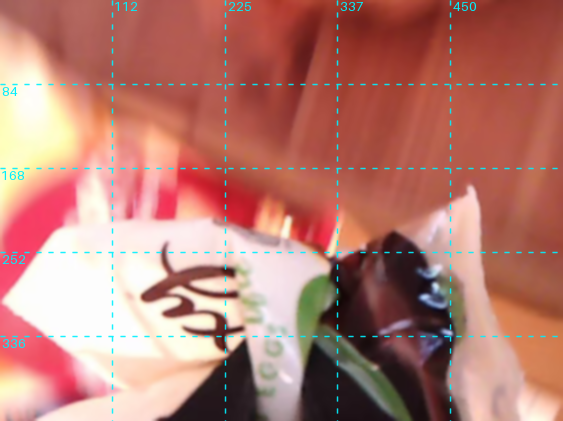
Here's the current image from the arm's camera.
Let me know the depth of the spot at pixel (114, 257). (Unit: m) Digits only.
0.135
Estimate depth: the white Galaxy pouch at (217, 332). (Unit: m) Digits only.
0.129
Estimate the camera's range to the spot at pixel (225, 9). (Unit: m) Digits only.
0.291
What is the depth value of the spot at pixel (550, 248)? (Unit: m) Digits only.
0.236
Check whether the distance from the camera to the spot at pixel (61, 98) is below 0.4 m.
yes
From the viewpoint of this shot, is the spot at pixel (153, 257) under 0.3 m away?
yes
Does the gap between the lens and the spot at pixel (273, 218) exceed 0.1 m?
yes
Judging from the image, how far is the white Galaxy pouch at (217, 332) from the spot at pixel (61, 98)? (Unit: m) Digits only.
0.123
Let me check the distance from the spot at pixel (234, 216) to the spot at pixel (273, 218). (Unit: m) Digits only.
0.016
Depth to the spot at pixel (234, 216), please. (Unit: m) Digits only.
0.227
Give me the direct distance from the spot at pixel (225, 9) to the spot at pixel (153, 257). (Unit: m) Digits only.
0.188
